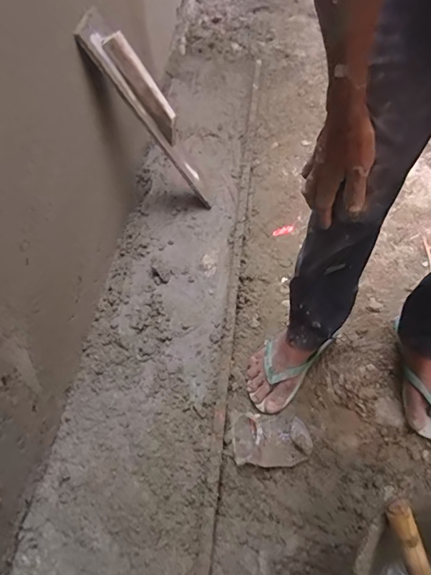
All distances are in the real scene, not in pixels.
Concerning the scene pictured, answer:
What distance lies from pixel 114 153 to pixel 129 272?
0.310m

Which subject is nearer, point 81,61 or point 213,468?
point 213,468

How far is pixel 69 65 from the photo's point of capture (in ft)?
2.889

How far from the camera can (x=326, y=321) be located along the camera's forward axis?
0.901 m

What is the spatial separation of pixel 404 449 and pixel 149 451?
19.75 inches

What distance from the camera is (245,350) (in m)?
1.034

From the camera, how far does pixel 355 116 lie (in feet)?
1.716

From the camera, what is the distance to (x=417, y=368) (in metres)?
0.911

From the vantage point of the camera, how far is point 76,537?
0.749 metres

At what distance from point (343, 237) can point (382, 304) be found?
47.1 centimetres

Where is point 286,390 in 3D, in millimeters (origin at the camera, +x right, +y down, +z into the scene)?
(149, 216, 941)

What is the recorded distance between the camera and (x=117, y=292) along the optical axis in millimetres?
1044

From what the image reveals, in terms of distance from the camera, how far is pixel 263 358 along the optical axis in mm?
993

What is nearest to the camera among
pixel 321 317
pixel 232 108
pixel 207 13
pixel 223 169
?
pixel 321 317

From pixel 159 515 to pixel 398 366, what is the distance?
586 millimetres

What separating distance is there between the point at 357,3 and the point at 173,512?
786mm

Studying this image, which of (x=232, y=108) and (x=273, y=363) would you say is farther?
(x=232, y=108)

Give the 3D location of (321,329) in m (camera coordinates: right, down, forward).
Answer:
(0.219, 0.086, 0.911)

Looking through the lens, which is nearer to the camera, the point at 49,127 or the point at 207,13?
the point at 49,127

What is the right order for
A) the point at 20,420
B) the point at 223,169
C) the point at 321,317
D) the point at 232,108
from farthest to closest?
the point at 232,108 → the point at 223,169 → the point at 321,317 → the point at 20,420

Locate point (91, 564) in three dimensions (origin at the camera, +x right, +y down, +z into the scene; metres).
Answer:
(-0.201, 0.447, 0.735)

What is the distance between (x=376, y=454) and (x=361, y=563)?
0.351 metres

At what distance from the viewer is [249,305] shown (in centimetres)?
109.3
